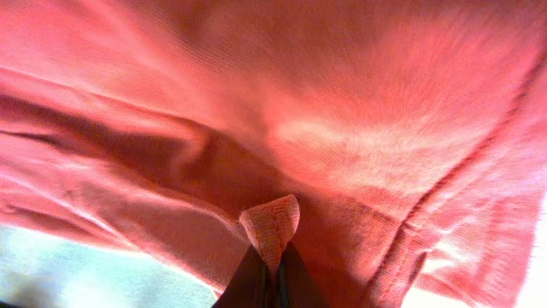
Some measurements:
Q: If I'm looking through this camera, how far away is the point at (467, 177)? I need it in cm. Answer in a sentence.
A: The depth is 9.5 cm.
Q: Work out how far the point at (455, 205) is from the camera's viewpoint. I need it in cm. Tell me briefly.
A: Approximately 10.1 cm.
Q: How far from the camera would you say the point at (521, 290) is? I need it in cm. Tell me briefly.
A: Approximately 11.5 cm.
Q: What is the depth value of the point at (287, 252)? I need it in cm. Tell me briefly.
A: Roughly 8.1 cm.
